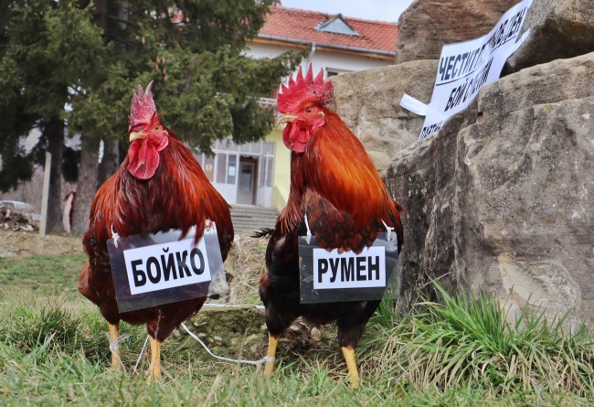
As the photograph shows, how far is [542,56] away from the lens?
15.7ft

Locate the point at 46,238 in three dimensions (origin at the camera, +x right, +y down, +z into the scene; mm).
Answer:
(-4706, 651, 12898)

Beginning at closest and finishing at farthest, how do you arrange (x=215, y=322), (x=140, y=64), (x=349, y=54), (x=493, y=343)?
(x=493, y=343) → (x=215, y=322) → (x=140, y=64) → (x=349, y=54)

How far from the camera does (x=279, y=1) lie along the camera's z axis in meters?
15.8

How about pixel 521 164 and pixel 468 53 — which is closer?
pixel 521 164

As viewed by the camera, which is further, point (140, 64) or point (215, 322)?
point (140, 64)

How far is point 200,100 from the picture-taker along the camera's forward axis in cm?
1271

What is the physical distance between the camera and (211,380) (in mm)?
3518

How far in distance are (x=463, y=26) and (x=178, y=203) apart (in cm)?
422

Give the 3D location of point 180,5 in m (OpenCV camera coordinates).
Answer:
(-2.53, -4.31, 14.94)

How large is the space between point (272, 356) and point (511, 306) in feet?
4.33

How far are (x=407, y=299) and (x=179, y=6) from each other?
474 inches

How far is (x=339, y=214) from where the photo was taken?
3.54 meters

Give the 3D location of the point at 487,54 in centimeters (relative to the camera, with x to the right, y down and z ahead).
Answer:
(157, -123, 566)

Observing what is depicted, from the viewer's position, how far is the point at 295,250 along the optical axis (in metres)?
3.63

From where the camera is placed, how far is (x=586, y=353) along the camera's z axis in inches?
131

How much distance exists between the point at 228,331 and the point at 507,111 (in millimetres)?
2192

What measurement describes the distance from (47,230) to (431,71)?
11.1 metres

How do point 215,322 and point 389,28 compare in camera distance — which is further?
point 389,28

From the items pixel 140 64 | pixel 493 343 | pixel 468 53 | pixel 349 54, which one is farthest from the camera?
pixel 349 54

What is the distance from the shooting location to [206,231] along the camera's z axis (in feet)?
12.0

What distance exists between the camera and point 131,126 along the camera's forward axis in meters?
3.44

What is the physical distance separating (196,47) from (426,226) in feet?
35.6
